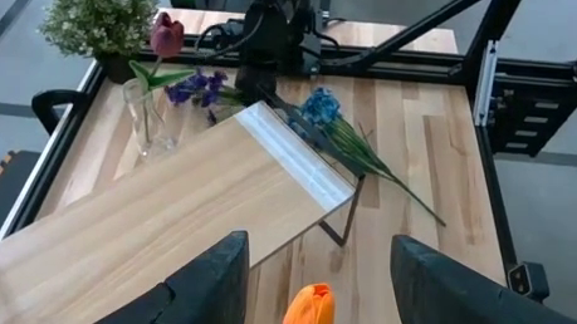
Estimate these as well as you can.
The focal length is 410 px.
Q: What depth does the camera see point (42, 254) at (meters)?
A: roughly 0.438 meters
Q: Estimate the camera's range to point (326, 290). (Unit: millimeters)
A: roughly 292 millimeters
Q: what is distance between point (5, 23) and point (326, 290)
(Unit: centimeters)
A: roughly 269.1 centimeters
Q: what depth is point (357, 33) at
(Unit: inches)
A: roughly 36.1 inches
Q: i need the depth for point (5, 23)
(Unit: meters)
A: roughly 2.280 meters
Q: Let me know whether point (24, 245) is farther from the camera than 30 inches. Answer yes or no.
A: no
